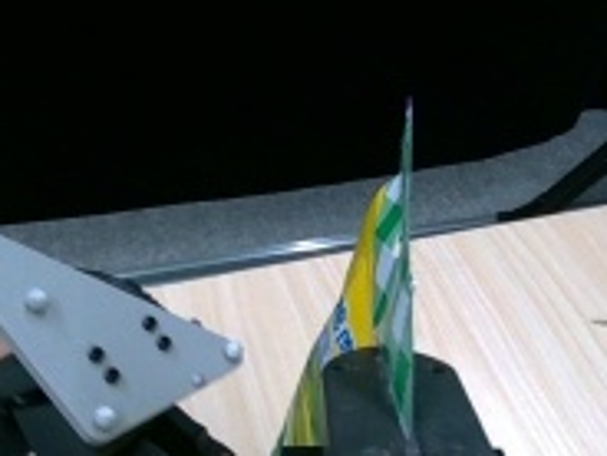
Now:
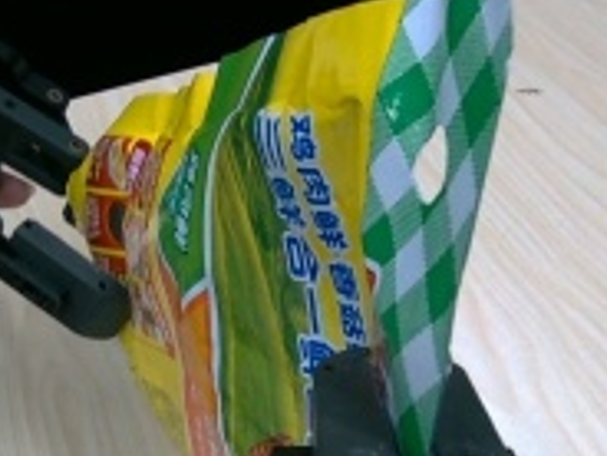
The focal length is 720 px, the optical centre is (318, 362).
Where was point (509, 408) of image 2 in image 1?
out of view
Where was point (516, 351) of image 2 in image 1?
out of view
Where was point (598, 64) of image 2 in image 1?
out of view
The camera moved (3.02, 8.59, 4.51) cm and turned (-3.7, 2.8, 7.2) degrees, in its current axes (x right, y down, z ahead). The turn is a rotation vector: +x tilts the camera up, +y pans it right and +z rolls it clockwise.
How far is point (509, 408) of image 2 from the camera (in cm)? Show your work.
Same point in image 1: out of view, so can't triangulate
Estimated depth ~ 29.9 cm
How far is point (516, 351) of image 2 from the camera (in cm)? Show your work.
Same point in image 1: out of view, so can't triangulate
Estimated depth ~ 31.7 cm
